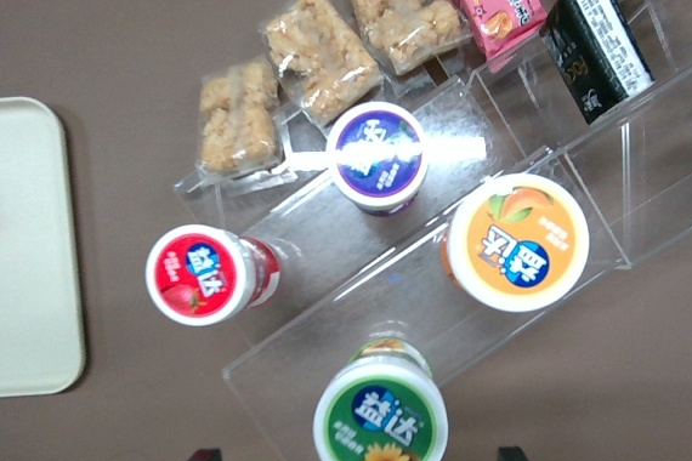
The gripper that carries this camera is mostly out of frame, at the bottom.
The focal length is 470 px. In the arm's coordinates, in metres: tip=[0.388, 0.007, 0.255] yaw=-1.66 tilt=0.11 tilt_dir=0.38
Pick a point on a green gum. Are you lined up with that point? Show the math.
Green gum: pixel (379, 425)
Spot straight below the gripper: (374, 422)
Error right in the picture ~ 0.002 m
Error up in the picture ~ -0.001 m
Picture right, in the arm's axes = (cos(yaw), sin(yaw)) = (cos(-1.66), sin(-1.66)) = (-0.089, -0.996)
Picture up, in the arm's axes = (-sin(yaw), cos(yaw)) = (0.996, -0.089)
Move = error right * picture right + error up * picture up = 0.002 * (-0.089, -0.996) + (-0.001) * (0.996, -0.089) = (-0.001, -0.002) m
Target = tip + move = (0.388, 0.007) + (-0.001, -0.002) = (0.387, 0.005) m
Length of the move = sqrt((-0.001)**2 + (-0.002)**2) = 0.002 m
Lined up (within 0.02 m)? 0.002 < 0.02, so yes
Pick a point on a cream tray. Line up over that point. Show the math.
Cream tray: pixel (35, 249)
Spot straight below the gripper: (374, 422)
Error right in the picture ~ -0.332 m
Error up in the picture ~ 0.092 m
Picture right, in the arm's axes = (cos(yaw), sin(yaw)) = (cos(-1.66), sin(-1.66)) = (-0.089, -0.996)
Picture up, in the arm's axes = (-sin(yaw), cos(yaw)) = (0.996, -0.089)
Move = error right * picture right + error up * picture up = -0.332 * (-0.089, -0.996) + 0.092 * (0.996, -0.089) = (0.121, 0.322) m
Target = tip + move = (0.388, 0.007) + (0.121, 0.322) = (0.509, 0.329) m
Length of the move = sqrt(0.121**2 + 0.322**2) = 0.344 m
Lined up before the move (within 0.02 m)? 0.344 >= 0.02, so no
